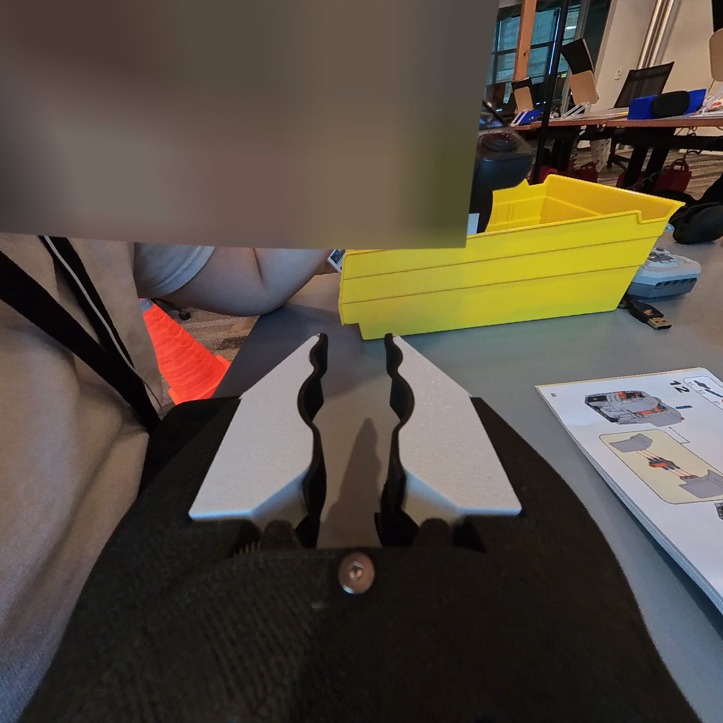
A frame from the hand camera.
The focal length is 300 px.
| point (245, 485) camera distance | 0.07 m |
| point (586, 235) → point (14, 336) length | 0.41 m |
| camera-to-point (77, 517) distance | 0.16 m |
| distance from camera to point (679, 44) | 4.44 m |
| real distance point (77, 517) to point (633, 420) | 0.34 m |
| range to point (14, 336) | 0.17 m |
| estimated depth of point (633, 420) | 0.21 m |
| point-to-point distance point (499, 203)–point (679, 44) | 7.45 m |
